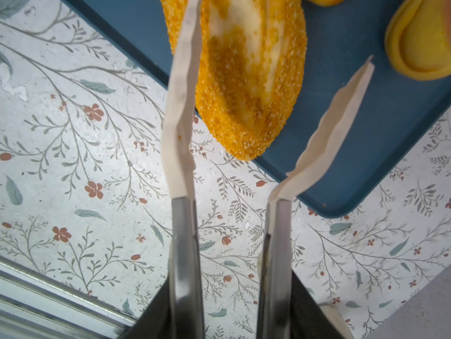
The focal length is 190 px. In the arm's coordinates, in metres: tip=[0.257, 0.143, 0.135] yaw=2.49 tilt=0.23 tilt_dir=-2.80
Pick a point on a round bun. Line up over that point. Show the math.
Round bun: pixel (434, 38)
Spot straight below the gripper: (218, 182)
Gap right in the image ≈ 0.147 m
Gap up in the image ≈ 0.117 m
Image right, in the arm's axes = (cos(yaw), sin(yaw)) = (cos(2.49), sin(2.49)) = (-0.795, 0.606)
Image up, in the arm's axes = (-sin(yaw), cos(yaw)) = (-0.606, -0.795)
Move = gap right · image right + gap up · image up = 0.147 · (-0.795, 0.606) + 0.117 · (-0.606, -0.795) = (-0.188, -0.004) m
New position = tip + move = (0.257, 0.143) + (-0.188, -0.004) = (0.069, 0.139) m
Distance to move = √((-0.188)² + (-0.004)²) = 0.188 m
Lined up to begin with (within 0.02 m)? 0.188 ≥ 0.02, so no
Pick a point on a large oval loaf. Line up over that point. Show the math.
Large oval loaf: pixel (246, 87)
Spot straight below the gripper: (218, 182)
Gap right in the image ≈ 0.017 m
Gap up in the image ≈ 0.086 m
Image right, in the arm's axes = (cos(yaw), sin(yaw)) = (cos(2.49), sin(2.49)) = (-0.795, 0.606)
Image up, in the arm's axes = (-sin(yaw), cos(yaw)) = (-0.606, -0.795)
Move = gap right · image right + gap up · image up = 0.017 · (-0.795, 0.606) + 0.086 · (-0.606, -0.795) = (-0.066, -0.058) m
New position = tip + move = (0.257, 0.143) + (-0.066, -0.058) = (0.191, 0.085) m
Distance to move = √((-0.066)² + (-0.058)²) = 0.088 m
Lined up to begin with (within 0.02 m)? 0.088 ≥ 0.02, so no
